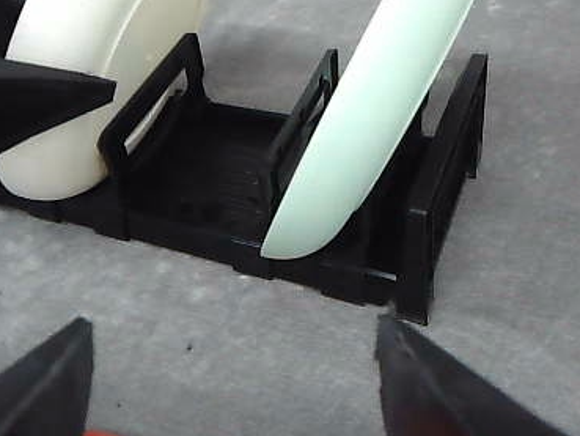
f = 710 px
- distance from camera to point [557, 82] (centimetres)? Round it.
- 47 cm.
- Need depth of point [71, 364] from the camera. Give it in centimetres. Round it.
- 11 cm.
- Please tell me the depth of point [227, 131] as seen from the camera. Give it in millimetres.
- 470 mm.
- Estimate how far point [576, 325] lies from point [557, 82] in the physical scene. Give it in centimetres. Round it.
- 19 cm.
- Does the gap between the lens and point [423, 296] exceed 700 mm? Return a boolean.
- False
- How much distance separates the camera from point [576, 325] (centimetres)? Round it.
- 35 cm.
